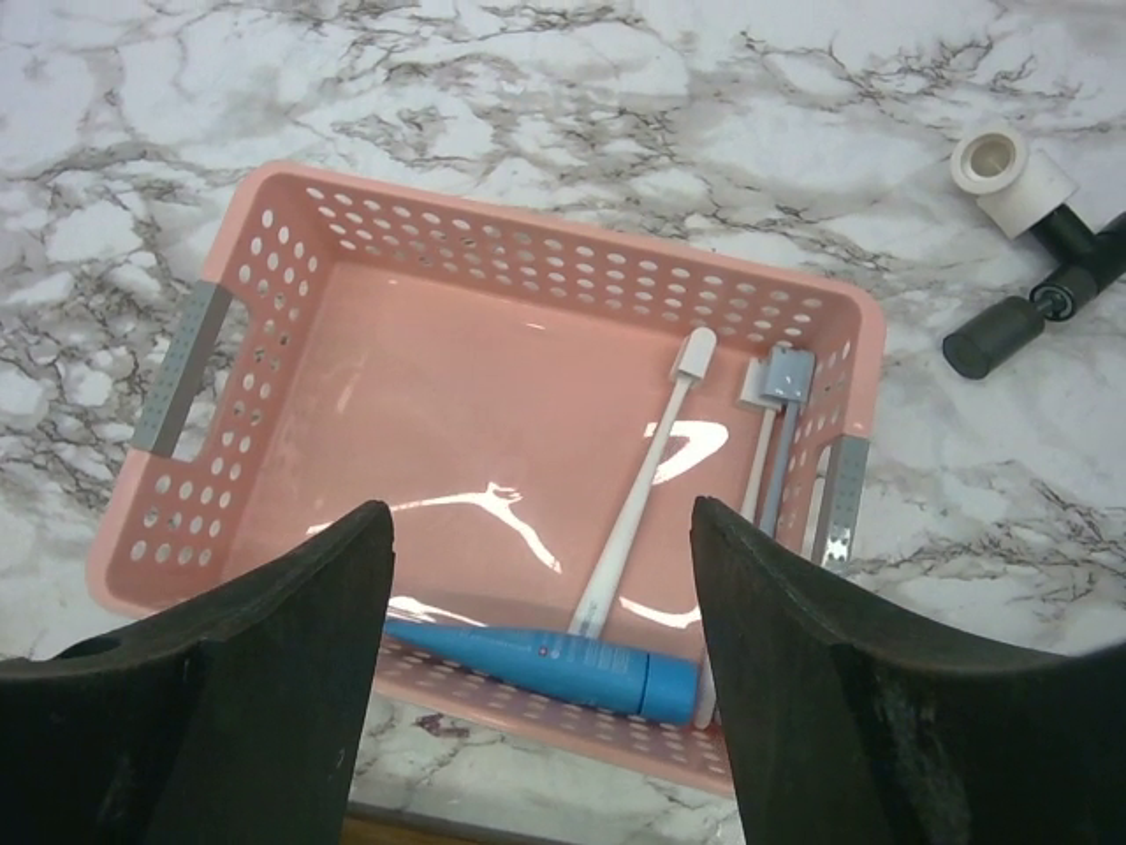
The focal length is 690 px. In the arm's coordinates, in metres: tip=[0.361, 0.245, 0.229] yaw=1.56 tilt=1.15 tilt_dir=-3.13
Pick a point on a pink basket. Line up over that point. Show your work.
Pink basket: at (454, 361)
Spot straight below the gripper: (584, 580)
Offset right in the picture ≈ -0.068 m
Offset up in the picture ≈ 0.117 m
Picture right, in the arm's axes = (cos(yaw), sin(yaw)) = (cos(1.56), sin(1.56)) = (0.011, 1.000)
Picture up, in the arm's axes = (-sin(yaw), cos(yaw)) = (-1.000, 0.011)
Move = offset right × picture right + offset up × picture up = -0.068 × (0.011, 1.000) + 0.117 × (-1.000, 0.011) = (-0.118, -0.067) m
New position = tip + move = (0.361, 0.245) + (-0.118, -0.067) = (0.243, 0.178) m
Distance to move = √((-0.118)² + (-0.067)²) = 0.136 m
Lined up before moving (within 0.02 m)? 0.136 ≥ 0.02, so no
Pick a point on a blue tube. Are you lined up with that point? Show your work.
Blue tube: at (576, 669)
Spot straight below the gripper: (584, 580)
Offset right in the picture ≈ -0.003 m
Offset up in the picture ≈ -0.041 m
Picture right, in the arm's axes = (cos(yaw), sin(yaw)) = (cos(1.56), sin(1.56)) = (0.011, 1.000)
Picture up, in the arm's axes = (-sin(yaw), cos(yaw)) = (-1.000, 0.011)
Move = offset right × picture right + offset up × picture up = -0.003 × (0.011, 1.000) + (-0.041) × (-1.000, 0.011) = (0.041, -0.003) m
New position = tip + move = (0.361, 0.245) + (0.041, -0.003) = (0.402, 0.242) m
Distance to move = √(0.041² + (-0.003)²) = 0.041 m
Lined up (within 0.02 m)? 0.041 ≥ 0.02, so no
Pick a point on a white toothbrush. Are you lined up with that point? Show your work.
White toothbrush: at (697, 347)
Spot straight below the gripper: (584, 580)
Offset right in the picture ≈ 0.059 m
Offset up in the picture ≈ 0.109 m
Picture right, in the arm's axes = (cos(yaw), sin(yaw)) = (cos(1.56), sin(1.56)) = (0.011, 1.000)
Picture up, in the arm's axes = (-sin(yaw), cos(yaw)) = (-1.000, 0.011)
Move = offset right × picture right + offset up × picture up = 0.059 × (0.011, 1.000) + 0.109 × (-1.000, 0.011) = (-0.108, 0.060) m
New position = tip + move = (0.361, 0.245) + (-0.108, 0.060) = (0.253, 0.305) m
Distance to move = √((-0.108)² + 0.060²) = 0.124 m
Lined up (within 0.02 m)? 0.124 ≥ 0.02, so no
